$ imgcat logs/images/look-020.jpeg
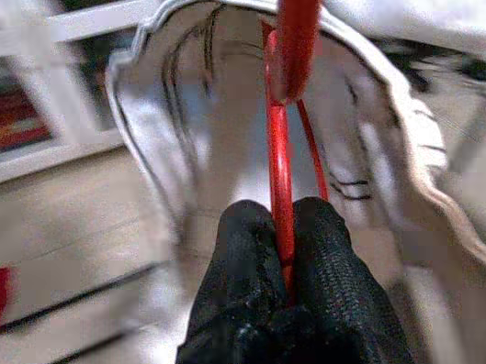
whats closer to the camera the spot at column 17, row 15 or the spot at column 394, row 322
The spot at column 394, row 322.
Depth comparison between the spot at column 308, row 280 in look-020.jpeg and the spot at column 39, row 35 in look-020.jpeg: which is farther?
The spot at column 39, row 35 in look-020.jpeg.
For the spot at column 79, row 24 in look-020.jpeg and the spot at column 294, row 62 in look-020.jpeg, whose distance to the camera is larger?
The spot at column 79, row 24 in look-020.jpeg.
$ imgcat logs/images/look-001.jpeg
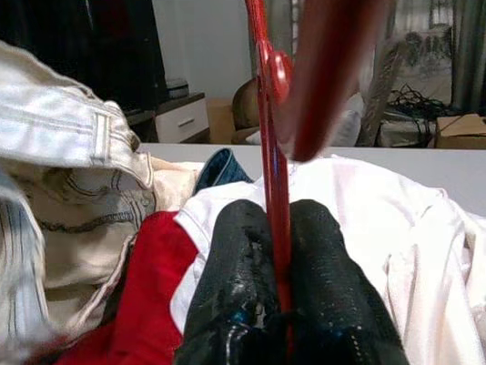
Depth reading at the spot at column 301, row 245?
7.4 cm.
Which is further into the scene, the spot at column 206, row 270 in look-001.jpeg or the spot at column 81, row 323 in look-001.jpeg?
The spot at column 81, row 323 in look-001.jpeg.
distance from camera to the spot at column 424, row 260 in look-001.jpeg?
21.9 cm.
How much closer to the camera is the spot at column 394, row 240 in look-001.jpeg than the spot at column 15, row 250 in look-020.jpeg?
72.5 cm.
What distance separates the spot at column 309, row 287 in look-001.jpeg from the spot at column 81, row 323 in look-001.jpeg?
25.6 cm.
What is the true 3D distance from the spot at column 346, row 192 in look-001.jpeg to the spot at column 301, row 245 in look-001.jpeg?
20.3 cm.
